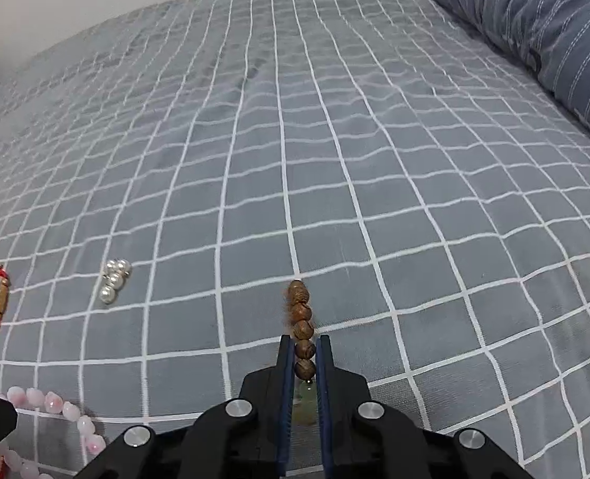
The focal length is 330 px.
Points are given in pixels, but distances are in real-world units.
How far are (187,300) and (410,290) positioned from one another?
13.5 centimetres

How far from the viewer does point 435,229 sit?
0.21 meters

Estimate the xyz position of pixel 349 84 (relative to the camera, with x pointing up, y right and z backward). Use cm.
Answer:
(19.6, 6.6, -37.1)

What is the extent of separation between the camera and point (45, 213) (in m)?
0.28

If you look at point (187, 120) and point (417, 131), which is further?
point (187, 120)

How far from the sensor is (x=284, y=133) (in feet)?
1.00

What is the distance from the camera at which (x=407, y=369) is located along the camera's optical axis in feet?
0.51

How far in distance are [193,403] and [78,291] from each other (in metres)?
0.13

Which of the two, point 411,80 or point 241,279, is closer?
point 241,279

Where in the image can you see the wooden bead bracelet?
[300, 313]

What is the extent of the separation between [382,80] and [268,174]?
0.761 ft

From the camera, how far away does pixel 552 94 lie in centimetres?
35.9

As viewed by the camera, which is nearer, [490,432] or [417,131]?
[490,432]

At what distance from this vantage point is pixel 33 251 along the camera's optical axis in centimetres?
24.2

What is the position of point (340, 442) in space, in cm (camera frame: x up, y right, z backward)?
(-4.8, 1.1, -6.7)

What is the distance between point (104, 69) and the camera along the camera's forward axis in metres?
0.56

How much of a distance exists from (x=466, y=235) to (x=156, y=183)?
0.26 m

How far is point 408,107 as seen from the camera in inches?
12.80
